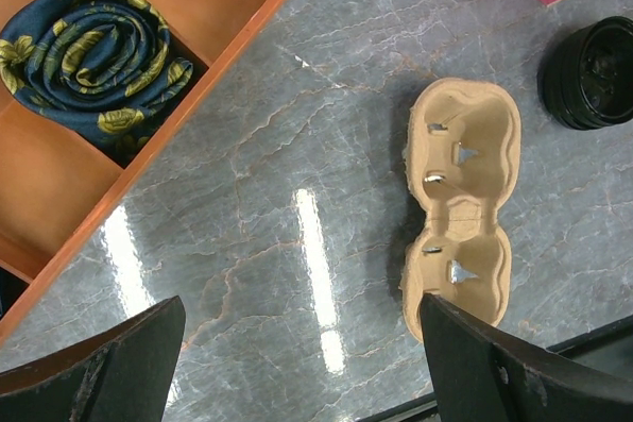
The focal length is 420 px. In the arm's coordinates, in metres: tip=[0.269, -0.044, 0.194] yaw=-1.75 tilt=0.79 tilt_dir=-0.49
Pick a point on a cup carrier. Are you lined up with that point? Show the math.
Cup carrier: at (464, 208)
Going straight down, the gripper lands at: (232, 247)
Error right in the image ≈ 0.182 m
Error up in the image ≈ 0.029 m
Image right, in the arm's axes = (cos(yaw), sin(yaw)) = (cos(-1.75), sin(-1.75)) = (-0.178, -0.984)
Image up, in the arm's axes = (-sin(yaw), cos(yaw)) = (0.984, -0.178)
Move = error right × image right + error up × image up = 0.182 × (-0.178, -0.984) + 0.029 × (0.984, -0.178) = (-0.004, -0.184) m
Goal = tip + move = (0.269, -0.044) + (-0.004, -0.184) = (0.265, -0.228) m
Distance to move = √((-0.004)² + (-0.184)²) = 0.184 m
Lined up (within 0.02 m)? 0.184 ≥ 0.02, so no
